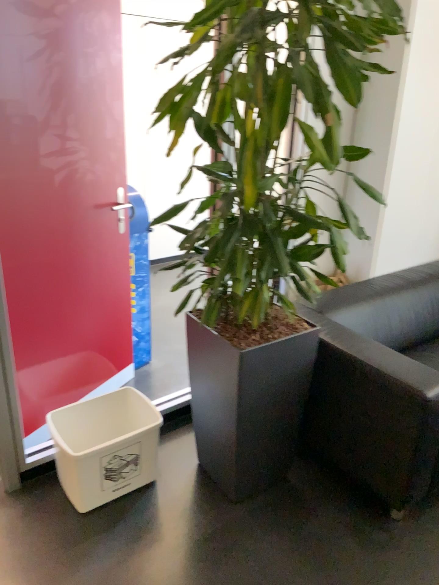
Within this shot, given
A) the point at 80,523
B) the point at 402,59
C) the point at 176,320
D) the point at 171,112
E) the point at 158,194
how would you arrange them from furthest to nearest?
1. the point at 158,194
2. the point at 176,320
3. the point at 402,59
4. the point at 80,523
5. the point at 171,112

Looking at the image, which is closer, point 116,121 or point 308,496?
point 308,496

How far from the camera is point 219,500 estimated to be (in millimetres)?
2027

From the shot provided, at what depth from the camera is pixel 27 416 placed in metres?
2.16

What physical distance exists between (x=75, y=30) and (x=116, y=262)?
1.12 m

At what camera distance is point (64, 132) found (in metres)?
2.07

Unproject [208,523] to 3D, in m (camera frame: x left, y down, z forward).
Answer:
(0.04, 0.93, 1.91)

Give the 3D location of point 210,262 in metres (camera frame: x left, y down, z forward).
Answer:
(0.03, -0.08, 1.61)

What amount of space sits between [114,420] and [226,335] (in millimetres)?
763

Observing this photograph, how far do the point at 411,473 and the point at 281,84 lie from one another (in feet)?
4.79

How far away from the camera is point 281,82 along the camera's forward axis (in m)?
1.35

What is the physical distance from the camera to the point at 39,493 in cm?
203

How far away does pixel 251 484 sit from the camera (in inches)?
80.3

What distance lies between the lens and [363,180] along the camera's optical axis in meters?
2.59

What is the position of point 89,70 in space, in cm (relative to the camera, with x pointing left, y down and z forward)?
(56, -93, 212)

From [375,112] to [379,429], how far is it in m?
1.56

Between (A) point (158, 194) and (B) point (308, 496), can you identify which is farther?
(A) point (158, 194)

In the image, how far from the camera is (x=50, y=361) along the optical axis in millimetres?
2285

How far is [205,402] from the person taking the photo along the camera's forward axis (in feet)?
6.46

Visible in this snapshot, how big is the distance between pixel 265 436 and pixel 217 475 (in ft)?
0.86

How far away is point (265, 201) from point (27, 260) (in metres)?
1.06

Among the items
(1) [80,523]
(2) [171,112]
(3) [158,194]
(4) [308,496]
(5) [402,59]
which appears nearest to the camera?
(2) [171,112]
